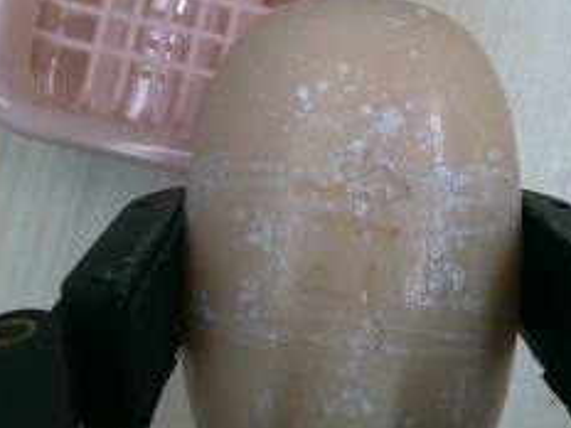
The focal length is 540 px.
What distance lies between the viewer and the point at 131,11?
14.7cm

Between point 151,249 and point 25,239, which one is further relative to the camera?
point 25,239

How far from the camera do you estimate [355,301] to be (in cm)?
7.1

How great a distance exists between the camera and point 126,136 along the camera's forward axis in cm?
13.0

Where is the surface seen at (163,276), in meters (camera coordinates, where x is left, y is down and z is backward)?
(0.018, 0.009, -0.078)

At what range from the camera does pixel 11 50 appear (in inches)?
5.27

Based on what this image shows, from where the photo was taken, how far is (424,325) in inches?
2.79

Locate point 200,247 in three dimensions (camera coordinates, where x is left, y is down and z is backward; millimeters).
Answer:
(12, 5, -78)

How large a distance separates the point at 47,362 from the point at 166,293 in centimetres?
2.0

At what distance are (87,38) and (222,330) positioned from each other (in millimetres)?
106

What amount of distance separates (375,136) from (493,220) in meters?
0.02

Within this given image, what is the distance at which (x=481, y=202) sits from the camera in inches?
2.86

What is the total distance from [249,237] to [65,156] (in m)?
0.11

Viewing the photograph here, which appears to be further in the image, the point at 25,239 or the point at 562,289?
the point at 25,239

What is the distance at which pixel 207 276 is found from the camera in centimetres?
7.7

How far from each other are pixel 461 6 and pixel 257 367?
0.13 meters

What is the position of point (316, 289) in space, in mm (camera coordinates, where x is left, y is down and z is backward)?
(-4, 10, -71)

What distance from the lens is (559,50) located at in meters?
0.15

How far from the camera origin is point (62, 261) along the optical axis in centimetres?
16.5

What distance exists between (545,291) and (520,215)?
13 millimetres
